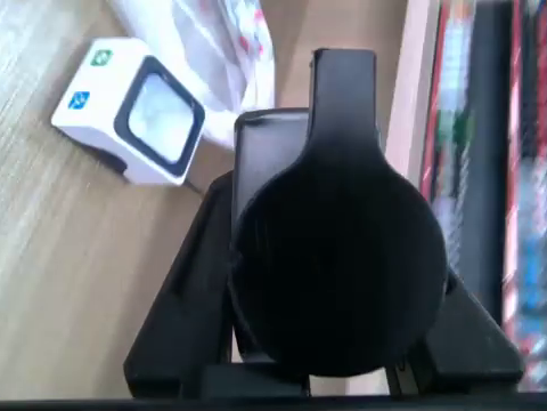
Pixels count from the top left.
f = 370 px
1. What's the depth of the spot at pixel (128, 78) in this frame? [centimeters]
Somewhere near 30.2 cm.
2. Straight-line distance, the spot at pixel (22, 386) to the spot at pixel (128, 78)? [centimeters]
It's about 26.6 cm.
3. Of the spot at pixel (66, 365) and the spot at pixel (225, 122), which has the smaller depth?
Closer: the spot at pixel (66, 365)
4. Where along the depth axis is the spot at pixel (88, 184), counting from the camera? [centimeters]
About 33.9 cm.
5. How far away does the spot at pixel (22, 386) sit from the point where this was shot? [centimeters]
That's 29.9 cm.
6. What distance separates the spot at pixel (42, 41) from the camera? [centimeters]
Depth: 28.9 cm.
